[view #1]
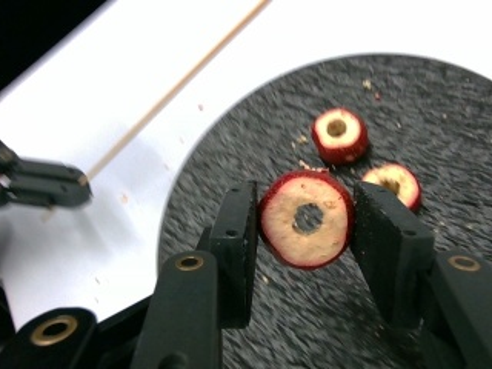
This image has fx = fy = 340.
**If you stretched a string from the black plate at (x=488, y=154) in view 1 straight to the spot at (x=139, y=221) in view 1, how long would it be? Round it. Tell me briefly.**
Around 9 inches.

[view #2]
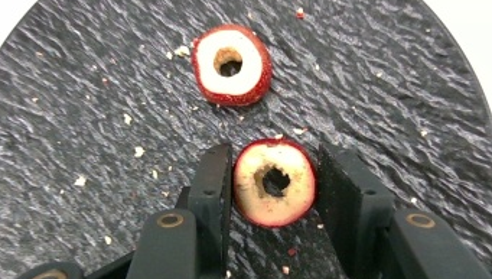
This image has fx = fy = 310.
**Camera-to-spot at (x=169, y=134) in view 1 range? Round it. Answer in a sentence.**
The camera is 11 inches from the spot at (x=169, y=134) in view 1.

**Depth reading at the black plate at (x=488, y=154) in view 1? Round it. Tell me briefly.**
Roughly 6 inches from the viewpoint.

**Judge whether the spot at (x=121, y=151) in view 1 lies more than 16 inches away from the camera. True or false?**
False.

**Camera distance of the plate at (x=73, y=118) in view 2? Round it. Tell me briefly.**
Depth: 5 inches.

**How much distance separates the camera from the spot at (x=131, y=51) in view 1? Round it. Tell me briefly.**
Looks like 14 inches.

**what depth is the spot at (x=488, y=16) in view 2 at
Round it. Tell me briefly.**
5 inches, roughly.

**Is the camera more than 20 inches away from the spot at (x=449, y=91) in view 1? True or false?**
False.

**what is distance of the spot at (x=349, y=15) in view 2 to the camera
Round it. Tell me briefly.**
5 inches from the camera.

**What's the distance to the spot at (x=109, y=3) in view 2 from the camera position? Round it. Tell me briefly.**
About 5 inches.

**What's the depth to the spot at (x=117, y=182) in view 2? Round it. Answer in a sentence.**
It's roughly 5 inches from the lens.

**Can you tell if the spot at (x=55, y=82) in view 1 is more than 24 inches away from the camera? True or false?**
False.

